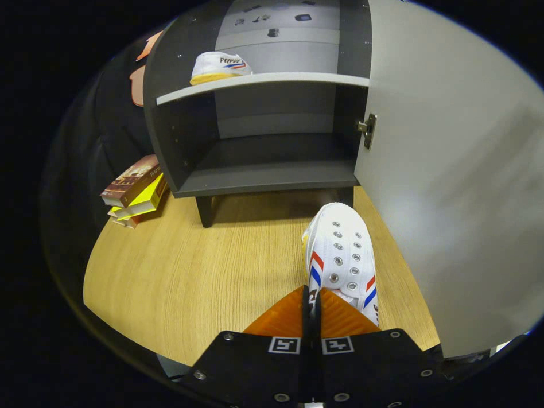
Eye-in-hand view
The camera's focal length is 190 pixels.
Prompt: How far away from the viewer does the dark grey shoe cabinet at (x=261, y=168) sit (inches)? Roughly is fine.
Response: 13 inches

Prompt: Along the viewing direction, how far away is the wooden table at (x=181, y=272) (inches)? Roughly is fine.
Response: 12 inches

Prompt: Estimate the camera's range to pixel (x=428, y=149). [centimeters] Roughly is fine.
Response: 12 centimeters

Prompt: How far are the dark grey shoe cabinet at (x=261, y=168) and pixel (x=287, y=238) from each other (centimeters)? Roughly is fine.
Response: 15 centimeters

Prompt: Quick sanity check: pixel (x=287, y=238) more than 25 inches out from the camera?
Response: no

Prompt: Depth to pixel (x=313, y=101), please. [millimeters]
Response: 431 millimeters

